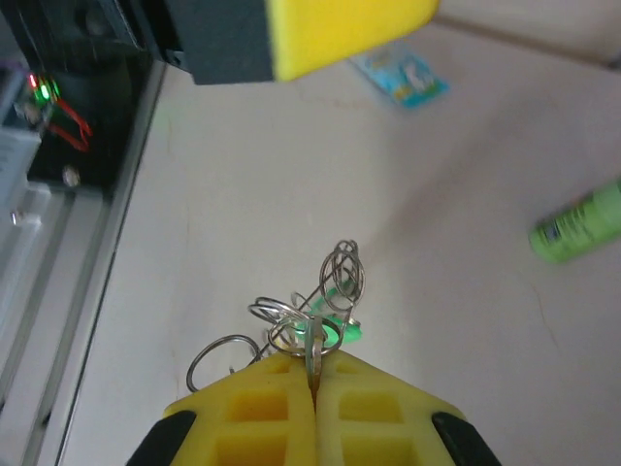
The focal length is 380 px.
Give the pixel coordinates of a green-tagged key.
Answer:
(335,330)

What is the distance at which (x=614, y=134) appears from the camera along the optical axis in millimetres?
555

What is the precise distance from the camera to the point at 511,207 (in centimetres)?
44.0

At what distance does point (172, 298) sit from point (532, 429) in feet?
1.080

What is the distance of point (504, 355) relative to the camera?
1.166ft

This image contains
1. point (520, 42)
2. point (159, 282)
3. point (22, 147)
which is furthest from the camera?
point (520, 42)

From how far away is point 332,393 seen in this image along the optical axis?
0.070m

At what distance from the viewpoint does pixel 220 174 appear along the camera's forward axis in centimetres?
37.0

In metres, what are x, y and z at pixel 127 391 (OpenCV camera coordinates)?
(-0.131, 0.115, 0.273)

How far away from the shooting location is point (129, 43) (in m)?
0.122

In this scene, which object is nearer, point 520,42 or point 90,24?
point 90,24

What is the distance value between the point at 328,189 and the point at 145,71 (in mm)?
224

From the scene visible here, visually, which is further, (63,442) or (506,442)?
(506,442)

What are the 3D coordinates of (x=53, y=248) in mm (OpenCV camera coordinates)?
(-205, 12, 304)

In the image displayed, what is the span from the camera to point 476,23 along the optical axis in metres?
0.619

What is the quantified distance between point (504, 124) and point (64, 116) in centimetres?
50.7

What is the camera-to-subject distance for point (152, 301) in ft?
0.997

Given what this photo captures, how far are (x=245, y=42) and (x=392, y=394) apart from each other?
0.079 metres
